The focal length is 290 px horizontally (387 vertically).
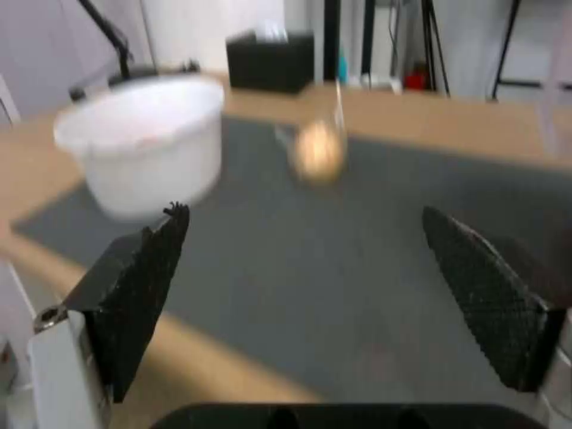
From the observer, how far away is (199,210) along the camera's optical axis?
1.336 ft

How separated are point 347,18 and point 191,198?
1.143 metres

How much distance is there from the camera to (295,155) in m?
0.438

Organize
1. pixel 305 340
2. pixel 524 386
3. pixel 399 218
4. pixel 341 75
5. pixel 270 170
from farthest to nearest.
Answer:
pixel 341 75 → pixel 270 170 → pixel 399 218 → pixel 305 340 → pixel 524 386

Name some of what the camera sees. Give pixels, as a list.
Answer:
- bowl (143,143)

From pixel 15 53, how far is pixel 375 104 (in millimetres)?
1171

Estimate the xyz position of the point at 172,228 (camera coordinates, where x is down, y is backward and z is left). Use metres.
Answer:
(0.004, -0.109, 0.043)

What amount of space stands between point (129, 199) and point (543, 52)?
3041 millimetres

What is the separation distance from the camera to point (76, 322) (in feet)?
0.221

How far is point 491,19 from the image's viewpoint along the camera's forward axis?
230.5 centimetres

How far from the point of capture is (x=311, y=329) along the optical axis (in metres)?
0.271

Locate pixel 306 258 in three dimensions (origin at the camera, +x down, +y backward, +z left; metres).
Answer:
(0.038, -0.334, -0.022)

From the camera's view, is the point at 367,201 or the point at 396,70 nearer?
the point at 367,201

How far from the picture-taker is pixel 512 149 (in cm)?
47.7

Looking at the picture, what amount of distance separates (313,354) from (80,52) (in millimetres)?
1335

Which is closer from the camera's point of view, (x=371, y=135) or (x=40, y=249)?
(x=40, y=249)

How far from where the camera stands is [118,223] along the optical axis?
0.398m

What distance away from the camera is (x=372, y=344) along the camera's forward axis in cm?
25.8
